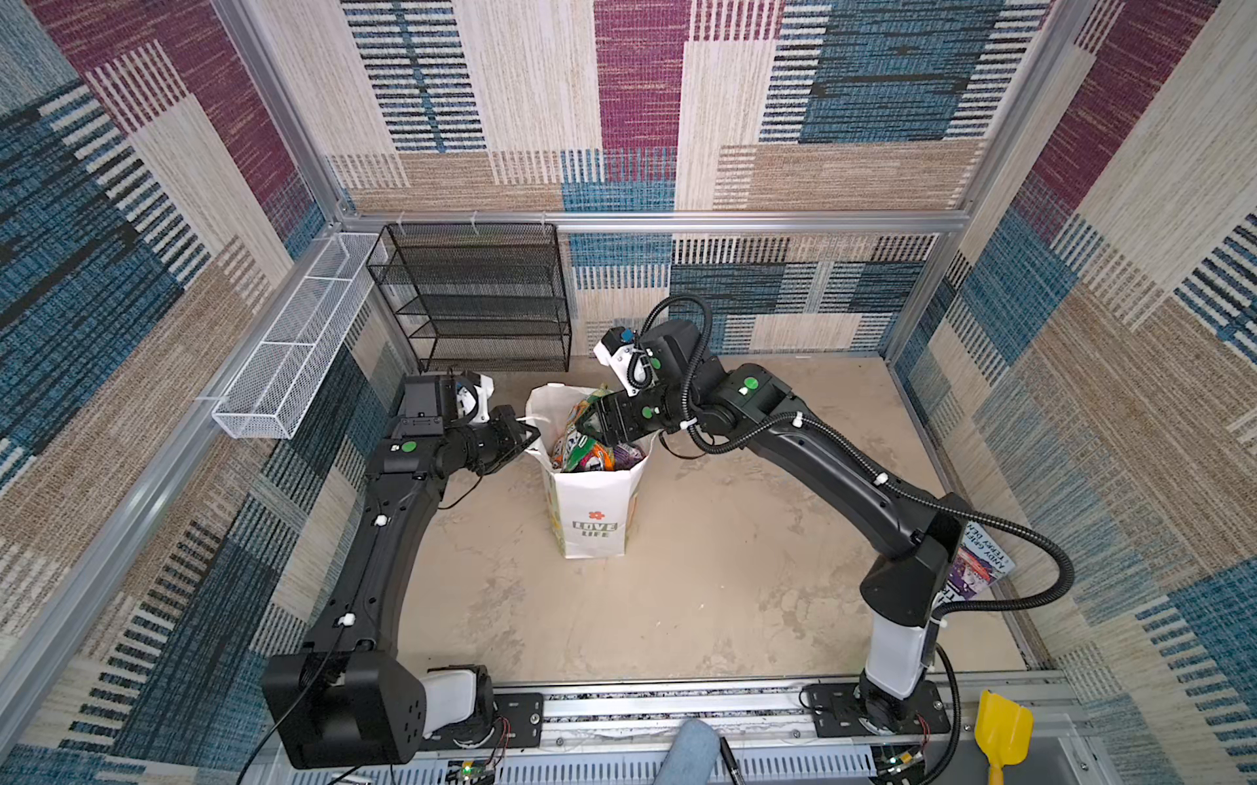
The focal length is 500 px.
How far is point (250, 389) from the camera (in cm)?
69.1
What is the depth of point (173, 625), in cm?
60.5
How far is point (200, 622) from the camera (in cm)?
64.5
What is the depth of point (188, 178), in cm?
63.9
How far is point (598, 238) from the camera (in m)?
1.029
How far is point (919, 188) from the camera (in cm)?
96.1
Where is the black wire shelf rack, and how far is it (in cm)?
(467, 297), 112.9 cm
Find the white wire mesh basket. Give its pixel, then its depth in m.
(270, 397), 0.713 m
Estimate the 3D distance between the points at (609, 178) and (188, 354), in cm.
69.8
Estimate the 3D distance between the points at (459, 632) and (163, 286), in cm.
63.3
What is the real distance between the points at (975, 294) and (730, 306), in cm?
48.5
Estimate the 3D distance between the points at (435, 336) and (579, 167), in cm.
53.2
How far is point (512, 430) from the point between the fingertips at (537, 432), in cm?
10.3
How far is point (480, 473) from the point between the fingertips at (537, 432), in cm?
11.2
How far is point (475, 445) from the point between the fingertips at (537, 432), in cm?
14.5
